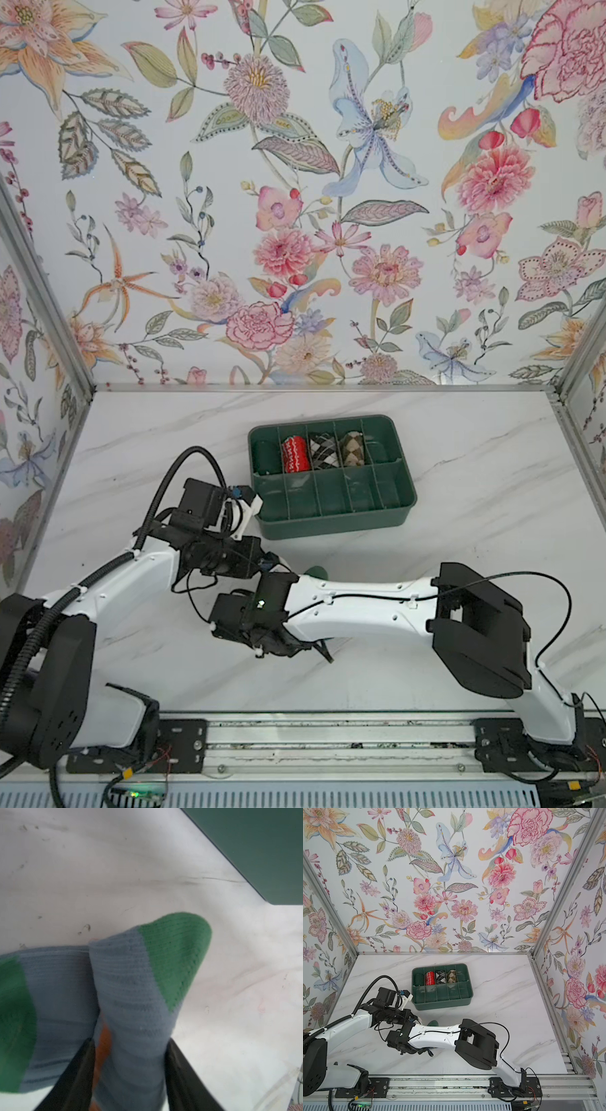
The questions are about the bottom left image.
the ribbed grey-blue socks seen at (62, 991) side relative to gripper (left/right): Left
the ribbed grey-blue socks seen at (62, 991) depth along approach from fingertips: 2.4 cm
